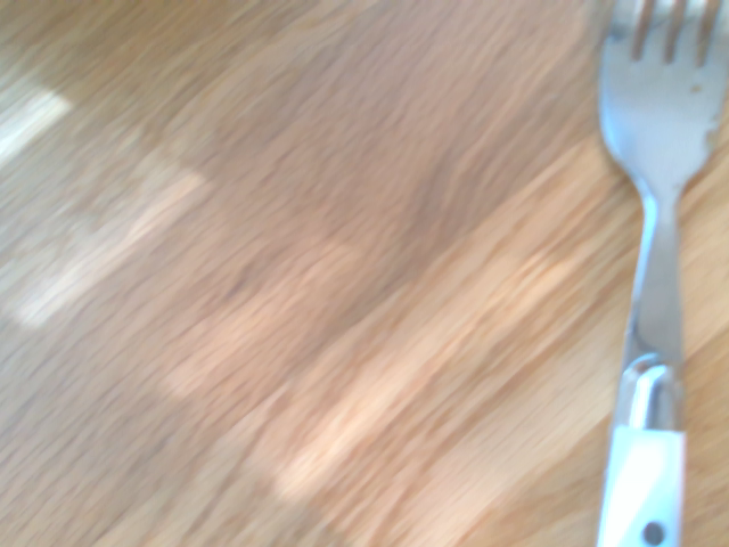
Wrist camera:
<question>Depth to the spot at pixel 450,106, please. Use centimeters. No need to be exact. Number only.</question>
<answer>15</answer>
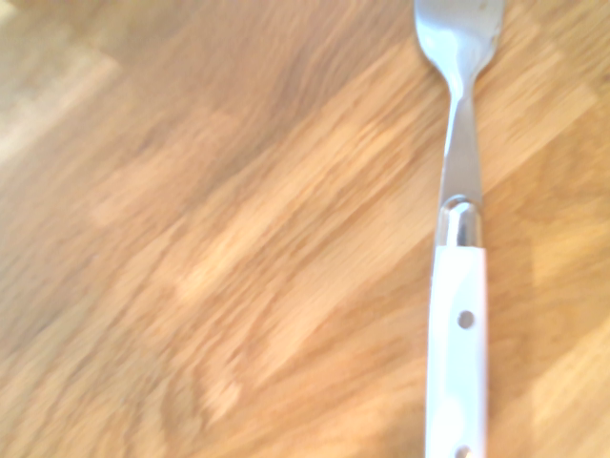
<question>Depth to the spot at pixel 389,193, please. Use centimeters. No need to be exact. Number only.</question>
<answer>17</answer>
